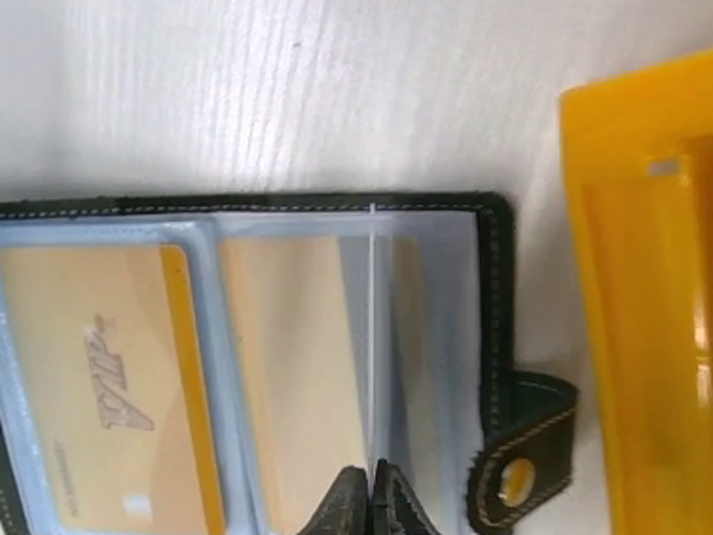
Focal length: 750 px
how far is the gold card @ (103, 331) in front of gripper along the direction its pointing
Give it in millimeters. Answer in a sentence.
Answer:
In the pointing direction, the distance still to close between the jaws and the gold card @ (103, 331) is 55 mm.
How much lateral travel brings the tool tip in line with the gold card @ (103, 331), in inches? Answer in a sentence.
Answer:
Measured sideways from the fingers, the position of the gold card @ (103, 331) is 2.8 in to the left.
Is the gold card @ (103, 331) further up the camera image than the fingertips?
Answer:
Yes.
